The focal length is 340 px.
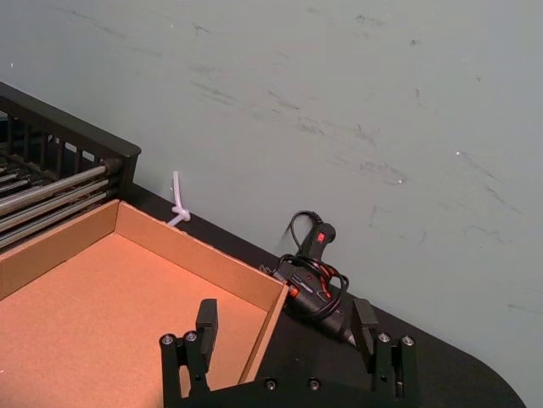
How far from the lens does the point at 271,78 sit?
1.228ft

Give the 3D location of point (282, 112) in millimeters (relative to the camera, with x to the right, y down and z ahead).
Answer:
(10, -111, 385)

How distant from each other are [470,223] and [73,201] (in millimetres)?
410

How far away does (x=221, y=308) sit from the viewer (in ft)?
1.07

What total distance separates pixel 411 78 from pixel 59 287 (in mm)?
381

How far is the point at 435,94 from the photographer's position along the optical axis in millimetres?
335

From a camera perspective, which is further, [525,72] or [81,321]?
[525,72]

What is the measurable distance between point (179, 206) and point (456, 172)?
12.98 inches

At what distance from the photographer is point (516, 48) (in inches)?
12.00

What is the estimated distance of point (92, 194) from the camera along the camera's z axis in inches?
12.98

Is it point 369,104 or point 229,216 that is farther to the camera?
point 229,216

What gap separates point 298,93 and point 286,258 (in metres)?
0.18

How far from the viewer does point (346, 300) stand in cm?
41.6

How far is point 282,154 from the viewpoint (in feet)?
1.32

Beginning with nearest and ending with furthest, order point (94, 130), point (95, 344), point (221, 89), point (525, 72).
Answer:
point (95, 344) < point (525, 72) < point (94, 130) < point (221, 89)

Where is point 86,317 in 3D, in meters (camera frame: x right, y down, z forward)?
(-0.149, 0.087, 0.265)

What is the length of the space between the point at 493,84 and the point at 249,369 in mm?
339

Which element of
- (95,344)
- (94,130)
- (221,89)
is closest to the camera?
(95,344)

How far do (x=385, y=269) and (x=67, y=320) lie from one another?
0.34 meters

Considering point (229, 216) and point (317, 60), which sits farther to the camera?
point (229, 216)

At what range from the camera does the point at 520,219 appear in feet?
1.16

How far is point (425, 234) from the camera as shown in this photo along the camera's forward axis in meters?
0.39

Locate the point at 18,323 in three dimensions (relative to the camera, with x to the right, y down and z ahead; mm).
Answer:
(-186, 83, 241)
